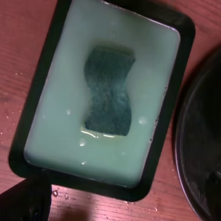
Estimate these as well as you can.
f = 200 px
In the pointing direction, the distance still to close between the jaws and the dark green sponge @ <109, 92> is 19.4 centimeters.
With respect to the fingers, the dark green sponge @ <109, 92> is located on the left.
